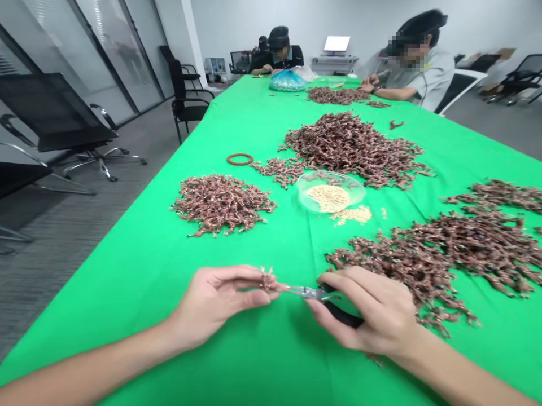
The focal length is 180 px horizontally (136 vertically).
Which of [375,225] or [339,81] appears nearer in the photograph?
[375,225]

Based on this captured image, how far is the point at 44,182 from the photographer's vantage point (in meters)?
1.376

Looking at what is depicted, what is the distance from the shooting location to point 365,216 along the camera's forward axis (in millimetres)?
410

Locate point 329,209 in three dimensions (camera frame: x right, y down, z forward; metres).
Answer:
(0.129, 0.019, 0.410)

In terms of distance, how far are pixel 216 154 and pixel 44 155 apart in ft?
5.122

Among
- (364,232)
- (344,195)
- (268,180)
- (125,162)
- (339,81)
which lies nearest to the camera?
(364,232)

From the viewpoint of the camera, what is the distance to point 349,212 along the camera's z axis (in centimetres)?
41.1

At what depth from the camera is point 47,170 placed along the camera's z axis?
1.048m

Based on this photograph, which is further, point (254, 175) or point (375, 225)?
point (254, 175)

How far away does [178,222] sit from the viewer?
0.354m

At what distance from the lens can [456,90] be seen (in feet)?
4.245

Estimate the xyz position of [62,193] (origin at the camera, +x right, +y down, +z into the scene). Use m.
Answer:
(-1.754, -0.104, 1.374)

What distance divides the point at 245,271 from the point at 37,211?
212.3 centimetres

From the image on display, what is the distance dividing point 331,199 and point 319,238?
0.129 metres

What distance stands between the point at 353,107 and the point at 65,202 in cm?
229.0

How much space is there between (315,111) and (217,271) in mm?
1132

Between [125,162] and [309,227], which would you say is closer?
[309,227]

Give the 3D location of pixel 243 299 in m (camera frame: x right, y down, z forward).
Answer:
(-0.029, 0.134, 0.186)

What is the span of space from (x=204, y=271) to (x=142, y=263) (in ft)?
0.486

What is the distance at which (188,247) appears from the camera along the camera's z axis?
31.0 centimetres

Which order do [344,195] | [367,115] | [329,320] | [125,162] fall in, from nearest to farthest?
[329,320], [344,195], [367,115], [125,162]

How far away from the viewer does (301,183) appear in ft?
1.574

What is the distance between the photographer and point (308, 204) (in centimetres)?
42.4
